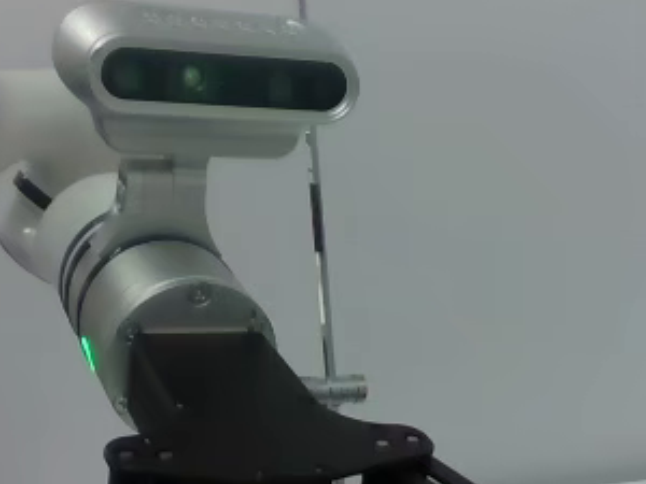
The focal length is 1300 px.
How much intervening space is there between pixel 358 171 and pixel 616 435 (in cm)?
25.0

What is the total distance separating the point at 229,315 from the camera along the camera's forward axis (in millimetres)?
429

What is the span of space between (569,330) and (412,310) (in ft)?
0.349

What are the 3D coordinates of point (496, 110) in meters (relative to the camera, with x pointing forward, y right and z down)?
(0.844, 0.112, -0.084)

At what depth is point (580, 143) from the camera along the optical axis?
0.849 m

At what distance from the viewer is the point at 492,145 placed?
33.29 inches

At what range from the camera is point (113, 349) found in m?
0.419

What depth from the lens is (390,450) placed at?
370 millimetres

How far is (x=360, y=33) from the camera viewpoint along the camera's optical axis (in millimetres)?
833

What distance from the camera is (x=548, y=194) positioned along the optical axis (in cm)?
85.1

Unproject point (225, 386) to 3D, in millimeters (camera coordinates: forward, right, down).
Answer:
(391, -30, 43)

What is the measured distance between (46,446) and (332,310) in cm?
20.1

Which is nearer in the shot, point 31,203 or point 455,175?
point 31,203

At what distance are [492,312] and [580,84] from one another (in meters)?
0.158

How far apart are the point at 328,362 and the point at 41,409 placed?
18.4cm

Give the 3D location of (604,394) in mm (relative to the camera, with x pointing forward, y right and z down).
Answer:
(865, 188, 102)

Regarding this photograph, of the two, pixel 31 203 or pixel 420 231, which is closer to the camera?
pixel 31 203

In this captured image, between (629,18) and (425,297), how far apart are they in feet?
0.728

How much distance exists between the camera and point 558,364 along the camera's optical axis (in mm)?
861

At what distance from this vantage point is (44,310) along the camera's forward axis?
2.682 feet
